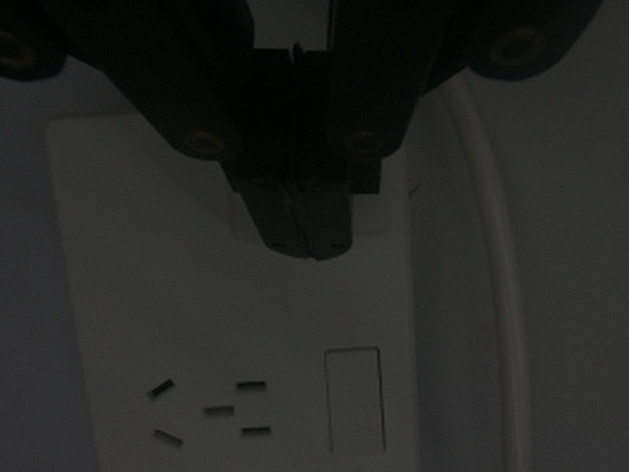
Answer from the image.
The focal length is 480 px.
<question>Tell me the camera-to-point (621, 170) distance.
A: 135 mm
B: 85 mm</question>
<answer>A</answer>
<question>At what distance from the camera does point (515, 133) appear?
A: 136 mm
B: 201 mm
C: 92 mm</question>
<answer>A</answer>
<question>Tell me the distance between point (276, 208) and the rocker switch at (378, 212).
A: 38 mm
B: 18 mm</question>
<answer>A</answer>
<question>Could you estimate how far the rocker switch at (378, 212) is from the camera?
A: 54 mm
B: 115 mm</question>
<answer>B</answer>
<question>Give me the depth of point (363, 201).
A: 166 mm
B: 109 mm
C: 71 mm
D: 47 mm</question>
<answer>B</answer>
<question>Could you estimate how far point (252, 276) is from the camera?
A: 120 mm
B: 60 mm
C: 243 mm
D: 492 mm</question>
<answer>A</answer>
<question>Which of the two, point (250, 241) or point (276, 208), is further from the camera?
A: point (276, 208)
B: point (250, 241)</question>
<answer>B</answer>
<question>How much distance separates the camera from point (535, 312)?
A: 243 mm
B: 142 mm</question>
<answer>B</answer>
